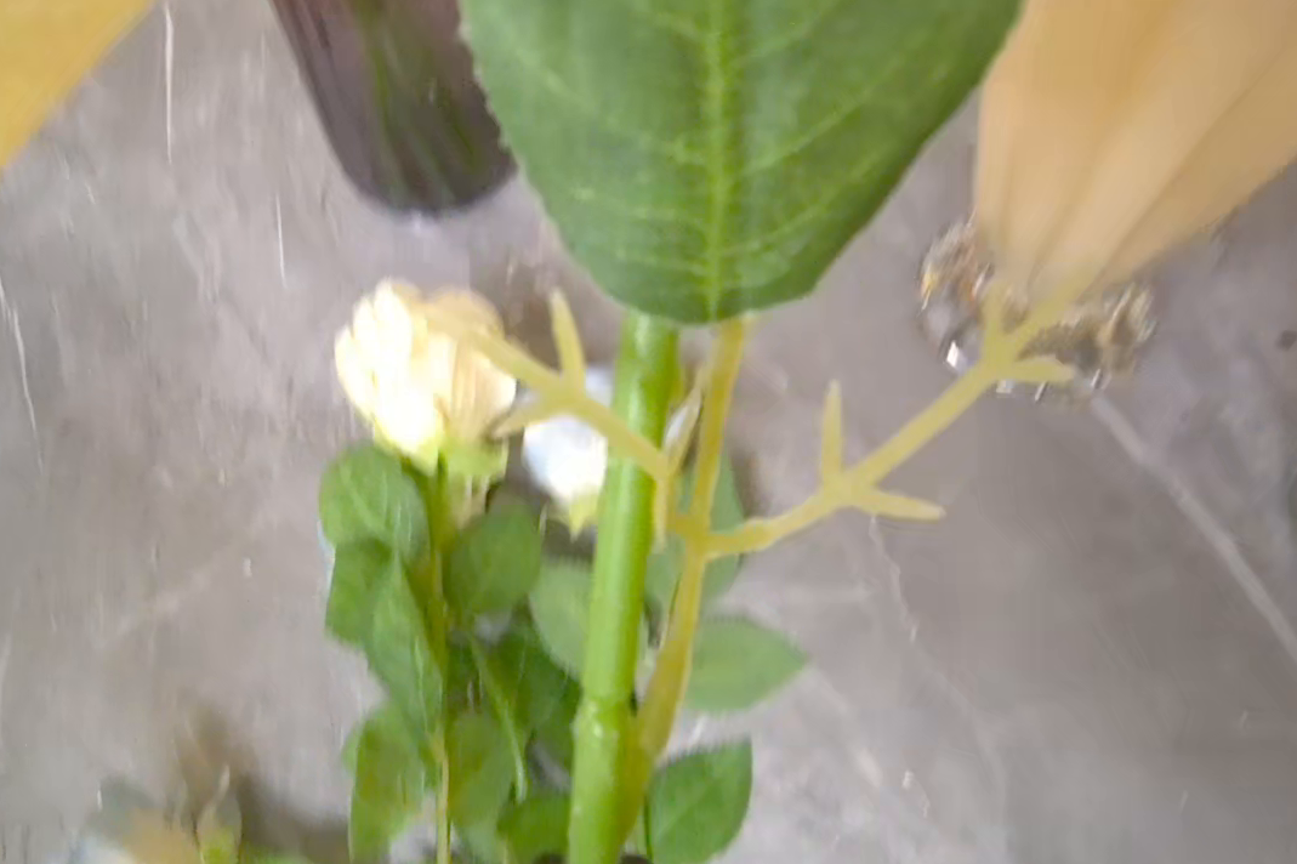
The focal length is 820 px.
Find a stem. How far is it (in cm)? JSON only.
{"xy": [650, 339], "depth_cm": 7.9}
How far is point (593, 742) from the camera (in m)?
0.09
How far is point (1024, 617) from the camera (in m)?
0.30
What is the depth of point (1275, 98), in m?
0.19
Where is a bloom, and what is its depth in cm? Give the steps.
Location: (432, 399)
Edges: (353, 317), (500, 416)
Size in pixels = √((500 - 353)² + (416 - 317)²) = 177 px
Physical size ≈ 6.7 cm
Distance = focal length · physical size / size in pixels = 820 · 6.7 / 177 = 31.0 cm
